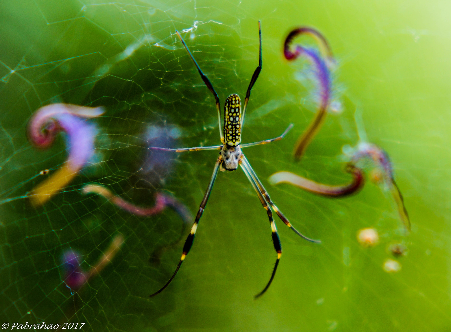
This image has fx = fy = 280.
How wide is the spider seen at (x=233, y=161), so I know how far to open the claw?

Close to 45 mm.

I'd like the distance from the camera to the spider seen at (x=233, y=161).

About 92 mm.

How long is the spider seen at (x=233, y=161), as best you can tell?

I'd put the spider seen at (x=233, y=161) at 90 mm.

